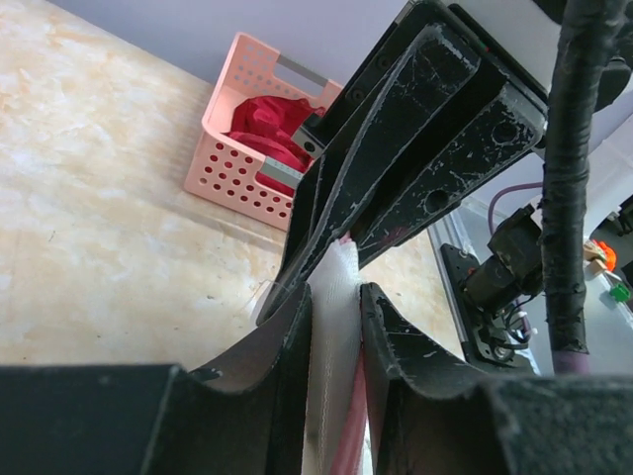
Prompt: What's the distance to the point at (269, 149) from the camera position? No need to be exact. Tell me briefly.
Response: Somewhere near 48 centimetres.

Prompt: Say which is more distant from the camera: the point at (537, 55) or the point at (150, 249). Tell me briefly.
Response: The farther one is the point at (150, 249).

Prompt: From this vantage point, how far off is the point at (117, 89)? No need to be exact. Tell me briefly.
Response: Somewhere near 51 centimetres.

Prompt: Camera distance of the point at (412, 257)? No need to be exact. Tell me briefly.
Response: It's roughly 59 centimetres from the lens.

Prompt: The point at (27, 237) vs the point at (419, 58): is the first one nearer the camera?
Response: no

